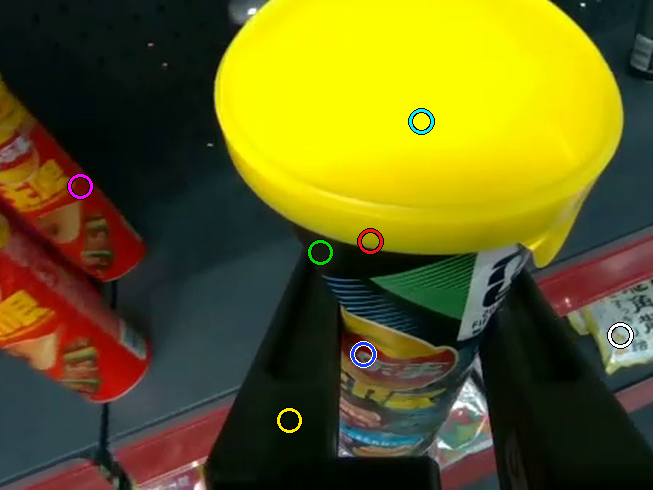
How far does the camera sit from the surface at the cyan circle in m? I'd estimate 0.066 meters.
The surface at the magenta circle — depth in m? The depth is 0.450 meters.
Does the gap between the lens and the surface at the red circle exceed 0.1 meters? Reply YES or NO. NO
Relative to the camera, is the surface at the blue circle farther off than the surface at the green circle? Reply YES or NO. YES
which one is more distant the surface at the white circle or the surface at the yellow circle Looks like the surface at the white circle.
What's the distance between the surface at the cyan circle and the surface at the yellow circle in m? The distance is about 0.048 meters.
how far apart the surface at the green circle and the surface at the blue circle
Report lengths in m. Best guess: 0.031 meters.
